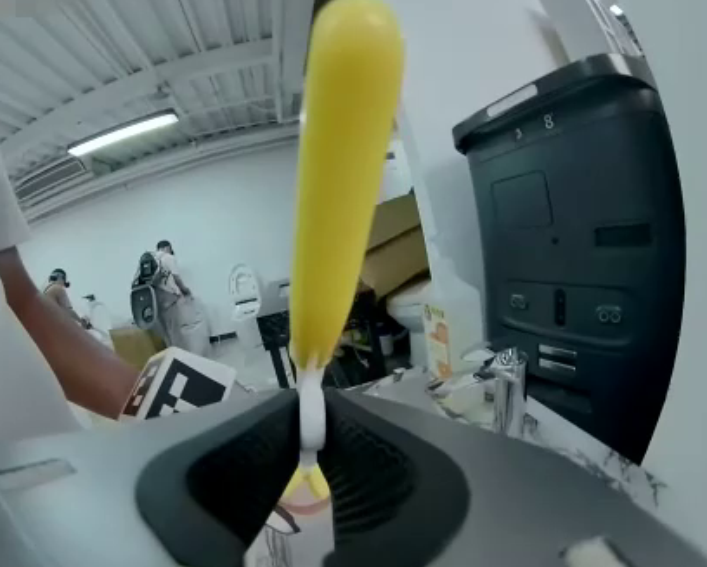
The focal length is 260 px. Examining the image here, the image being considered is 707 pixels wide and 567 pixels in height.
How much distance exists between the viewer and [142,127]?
1.71 meters

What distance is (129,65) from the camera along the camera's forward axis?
1.25 meters

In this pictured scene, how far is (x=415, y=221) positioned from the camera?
141.6 cm

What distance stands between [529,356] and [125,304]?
169.21 inches

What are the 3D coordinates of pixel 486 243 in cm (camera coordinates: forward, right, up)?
(72.4, 38.3, 11.0)

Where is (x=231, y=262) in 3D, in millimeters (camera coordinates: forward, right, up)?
(3295, -1651, 273)

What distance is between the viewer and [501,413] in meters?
0.34

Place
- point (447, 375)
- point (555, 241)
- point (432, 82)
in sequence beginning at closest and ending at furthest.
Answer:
point (447, 375)
point (555, 241)
point (432, 82)

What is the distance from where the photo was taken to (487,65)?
883 mm

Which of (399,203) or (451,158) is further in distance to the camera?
(399,203)

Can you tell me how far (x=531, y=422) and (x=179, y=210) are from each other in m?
3.93

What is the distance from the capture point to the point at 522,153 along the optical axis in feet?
1.73

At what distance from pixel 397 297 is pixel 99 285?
407.5 centimetres

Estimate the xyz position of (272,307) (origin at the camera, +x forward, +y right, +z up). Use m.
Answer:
(1.132, -0.358, -0.111)

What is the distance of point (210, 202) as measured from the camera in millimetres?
3124

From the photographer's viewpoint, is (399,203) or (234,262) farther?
(234,262)

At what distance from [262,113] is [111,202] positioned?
251.1 centimetres

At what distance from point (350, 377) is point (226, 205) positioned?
9.540 ft

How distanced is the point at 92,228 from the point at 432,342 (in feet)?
14.71

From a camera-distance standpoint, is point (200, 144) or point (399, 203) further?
point (200, 144)

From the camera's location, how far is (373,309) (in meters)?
1.14

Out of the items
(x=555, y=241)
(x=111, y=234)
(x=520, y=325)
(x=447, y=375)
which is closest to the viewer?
(x=447, y=375)

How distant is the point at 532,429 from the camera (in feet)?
1.11
